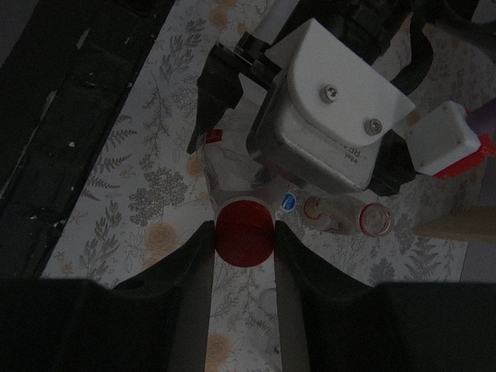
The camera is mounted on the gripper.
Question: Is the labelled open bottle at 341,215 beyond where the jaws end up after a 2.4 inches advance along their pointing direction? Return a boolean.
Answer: true

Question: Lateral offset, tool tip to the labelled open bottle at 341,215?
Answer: 4.8 inches right.

